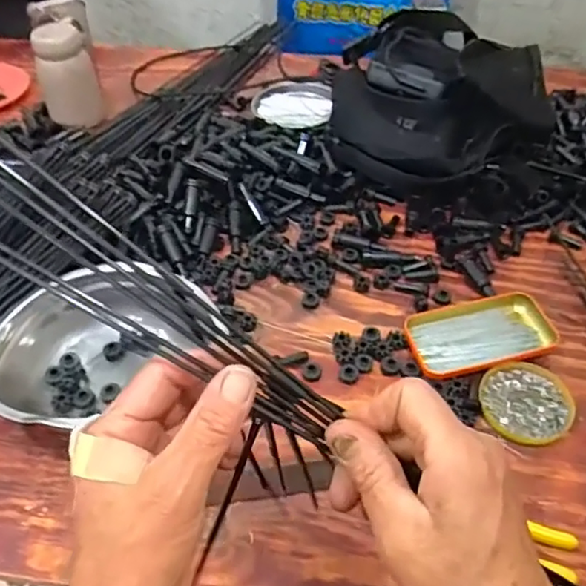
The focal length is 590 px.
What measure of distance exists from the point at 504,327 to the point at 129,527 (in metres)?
0.48

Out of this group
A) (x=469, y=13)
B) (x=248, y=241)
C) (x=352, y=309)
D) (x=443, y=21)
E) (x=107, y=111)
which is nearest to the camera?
(x=352, y=309)

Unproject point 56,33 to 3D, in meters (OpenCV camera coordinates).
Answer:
(-0.344, -0.379, 0.869)

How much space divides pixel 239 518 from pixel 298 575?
0.07m

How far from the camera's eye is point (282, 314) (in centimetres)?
64.9

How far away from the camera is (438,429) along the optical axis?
0.26 m

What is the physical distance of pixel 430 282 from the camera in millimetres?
672

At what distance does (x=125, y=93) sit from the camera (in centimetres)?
103.0

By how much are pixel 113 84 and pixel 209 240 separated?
483 mm

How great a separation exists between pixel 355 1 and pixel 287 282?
129.9 centimetres

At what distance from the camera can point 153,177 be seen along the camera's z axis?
2.506 feet

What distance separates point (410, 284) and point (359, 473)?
0.42 metres

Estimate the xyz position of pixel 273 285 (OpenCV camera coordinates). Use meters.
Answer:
(-0.022, -0.009, 0.680)

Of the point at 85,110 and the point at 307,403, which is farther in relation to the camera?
the point at 85,110

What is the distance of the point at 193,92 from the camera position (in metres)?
1.00

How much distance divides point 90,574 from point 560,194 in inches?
27.53

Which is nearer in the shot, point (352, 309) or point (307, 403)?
point (307, 403)

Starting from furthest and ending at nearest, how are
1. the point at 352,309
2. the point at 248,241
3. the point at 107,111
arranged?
the point at 107,111 > the point at 248,241 > the point at 352,309

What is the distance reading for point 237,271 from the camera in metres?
0.69

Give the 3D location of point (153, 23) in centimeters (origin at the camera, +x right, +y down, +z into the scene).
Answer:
(-49.1, -94.8, 208.9)

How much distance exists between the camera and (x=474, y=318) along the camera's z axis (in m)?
0.63

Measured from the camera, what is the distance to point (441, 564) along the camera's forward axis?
24.2cm

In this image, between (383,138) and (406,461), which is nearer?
(406,461)
